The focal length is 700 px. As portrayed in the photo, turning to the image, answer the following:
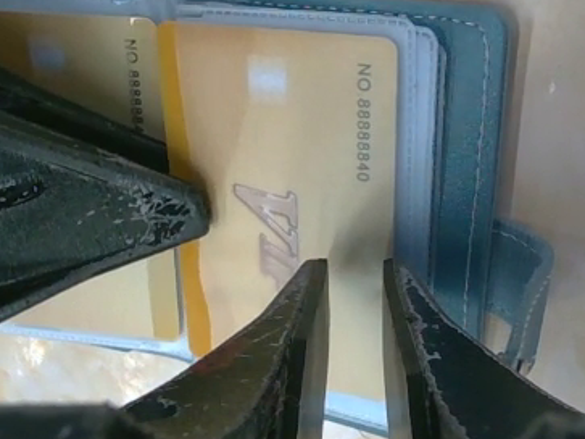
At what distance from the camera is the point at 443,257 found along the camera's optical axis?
5.62 inches

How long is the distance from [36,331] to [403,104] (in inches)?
5.50

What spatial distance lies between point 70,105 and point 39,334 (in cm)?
8.5

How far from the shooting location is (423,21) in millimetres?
128

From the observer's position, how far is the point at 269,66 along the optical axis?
0.143 meters

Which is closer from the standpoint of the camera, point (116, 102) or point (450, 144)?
point (450, 144)

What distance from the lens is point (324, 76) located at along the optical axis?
139 millimetres

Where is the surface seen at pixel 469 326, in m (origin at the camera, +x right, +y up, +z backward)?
(0.038, -0.023, -0.145)

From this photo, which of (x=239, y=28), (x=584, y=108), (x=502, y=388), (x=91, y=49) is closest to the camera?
(x=502, y=388)

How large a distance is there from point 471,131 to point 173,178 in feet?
0.219

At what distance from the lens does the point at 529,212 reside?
5.30 inches

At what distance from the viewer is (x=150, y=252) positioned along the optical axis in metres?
0.161

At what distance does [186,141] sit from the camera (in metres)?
0.160

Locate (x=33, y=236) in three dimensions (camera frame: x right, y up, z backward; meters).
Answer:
(-0.054, -0.003, -0.153)

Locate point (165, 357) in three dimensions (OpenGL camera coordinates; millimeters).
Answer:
(-36, -39, -207)

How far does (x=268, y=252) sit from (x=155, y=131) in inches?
1.55

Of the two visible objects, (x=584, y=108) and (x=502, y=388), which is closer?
(x=502, y=388)

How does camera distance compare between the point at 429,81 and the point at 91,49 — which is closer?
the point at 429,81

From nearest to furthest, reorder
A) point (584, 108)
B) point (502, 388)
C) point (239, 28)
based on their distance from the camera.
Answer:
point (502, 388) < point (584, 108) < point (239, 28)

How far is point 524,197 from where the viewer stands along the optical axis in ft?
0.440

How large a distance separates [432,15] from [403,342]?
0.063m

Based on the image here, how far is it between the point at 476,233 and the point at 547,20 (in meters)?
0.044

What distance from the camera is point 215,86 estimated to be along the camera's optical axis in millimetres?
151
